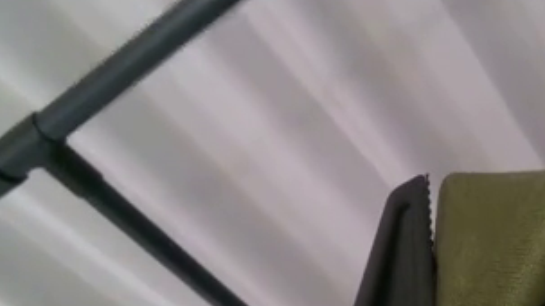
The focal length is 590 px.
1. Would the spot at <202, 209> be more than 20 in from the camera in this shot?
yes
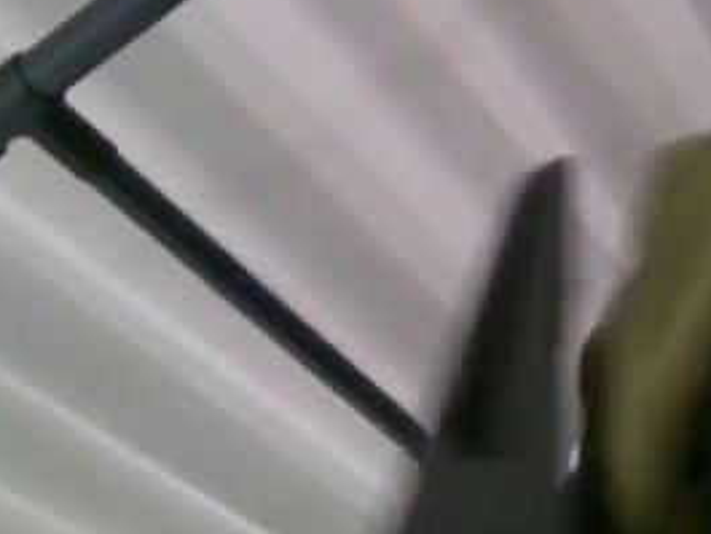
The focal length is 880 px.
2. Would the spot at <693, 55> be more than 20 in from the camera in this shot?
yes
